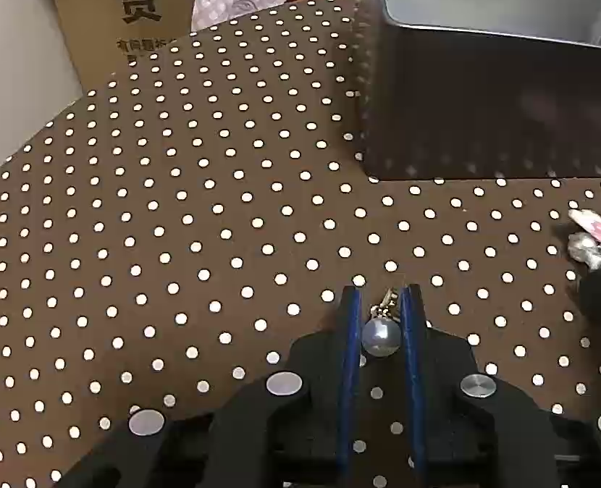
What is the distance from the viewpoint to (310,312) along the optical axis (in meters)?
0.143

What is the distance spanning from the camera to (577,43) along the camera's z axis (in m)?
0.108

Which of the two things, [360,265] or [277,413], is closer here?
[277,413]

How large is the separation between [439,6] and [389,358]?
0.168m

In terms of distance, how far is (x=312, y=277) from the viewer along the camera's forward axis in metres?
0.149

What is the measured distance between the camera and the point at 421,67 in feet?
0.400

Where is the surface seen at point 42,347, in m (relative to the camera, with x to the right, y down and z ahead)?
(-0.093, 0.038, 0.137)

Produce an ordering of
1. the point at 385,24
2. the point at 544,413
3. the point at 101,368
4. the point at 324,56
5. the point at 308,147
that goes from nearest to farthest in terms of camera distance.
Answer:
the point at 544,413
the point at 385,24
the point at 101,368
the point at 308,147
the point at 324,56

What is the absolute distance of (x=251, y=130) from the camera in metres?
0.185

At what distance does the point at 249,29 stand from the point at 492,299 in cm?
18.5

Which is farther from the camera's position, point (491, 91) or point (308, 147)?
point (308, 147)

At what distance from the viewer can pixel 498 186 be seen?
0.542 feet

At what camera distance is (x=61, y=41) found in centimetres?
85.0

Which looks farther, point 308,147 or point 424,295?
point 308,147

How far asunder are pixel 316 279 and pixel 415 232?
0.130 ft

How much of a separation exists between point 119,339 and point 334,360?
8.4 centimetres

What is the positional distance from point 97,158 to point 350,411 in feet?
0.509

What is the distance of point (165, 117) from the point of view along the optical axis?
191 mm

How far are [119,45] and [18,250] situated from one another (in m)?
0.865

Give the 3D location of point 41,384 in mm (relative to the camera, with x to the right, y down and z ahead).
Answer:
(-90, 50, 131)

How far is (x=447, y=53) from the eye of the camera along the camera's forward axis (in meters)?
0.116

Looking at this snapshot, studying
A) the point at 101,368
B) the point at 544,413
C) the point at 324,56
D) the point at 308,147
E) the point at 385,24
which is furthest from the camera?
the point at 324,56

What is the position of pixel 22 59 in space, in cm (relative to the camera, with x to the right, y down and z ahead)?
(-59.1, -34.2, 73.5)
